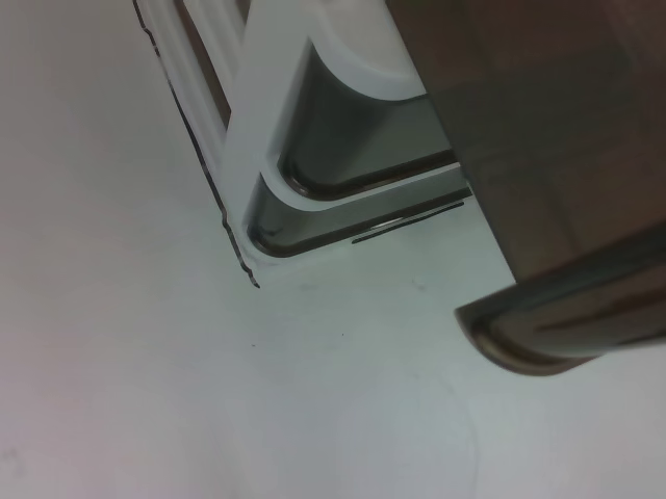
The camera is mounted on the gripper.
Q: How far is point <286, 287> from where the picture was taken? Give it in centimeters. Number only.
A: 33
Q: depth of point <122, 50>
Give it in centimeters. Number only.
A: 34
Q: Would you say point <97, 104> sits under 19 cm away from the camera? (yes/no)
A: no
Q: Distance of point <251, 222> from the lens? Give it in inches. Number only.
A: 12
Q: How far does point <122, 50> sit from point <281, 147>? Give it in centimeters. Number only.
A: 17
